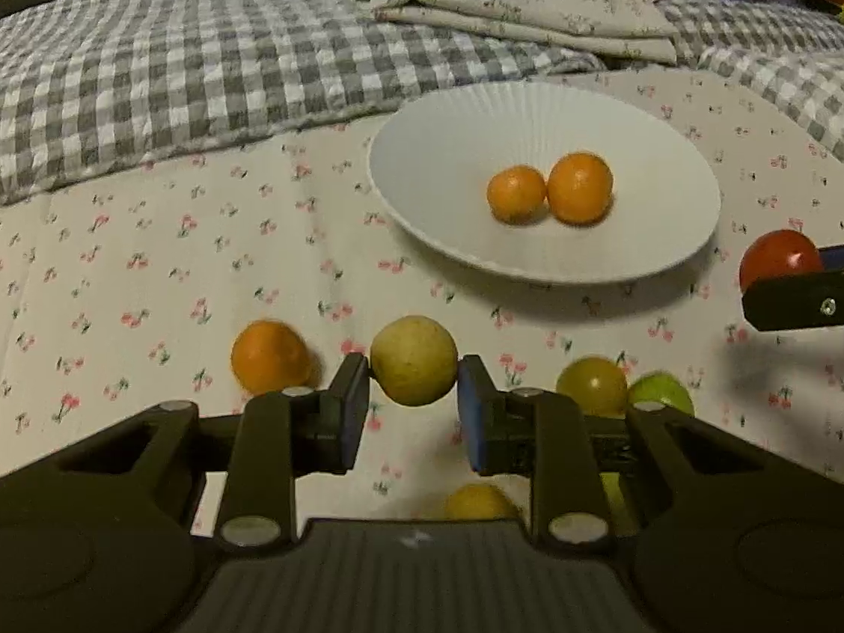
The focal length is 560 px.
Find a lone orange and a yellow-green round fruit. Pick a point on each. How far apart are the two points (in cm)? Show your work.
Lone orange: pixel (270, 356), depth ≈ 23.1 cm
Yellow-green round fruit: pixel (414, 360), depth ≈ 14.9 cm
Gap in the image plane ≈ 6.4 cm
Depth gap = 23.1 - 14.9 = 8.2 cm
Straight-line distance = √(gap in the image plane² + depth gap²) = √(6.4² + 8.2²) = 10.4 cm
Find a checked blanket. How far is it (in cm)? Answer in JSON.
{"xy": [137, 85], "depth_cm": 40.5}
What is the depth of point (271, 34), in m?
0.463
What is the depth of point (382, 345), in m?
0.154
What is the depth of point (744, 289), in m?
0.186
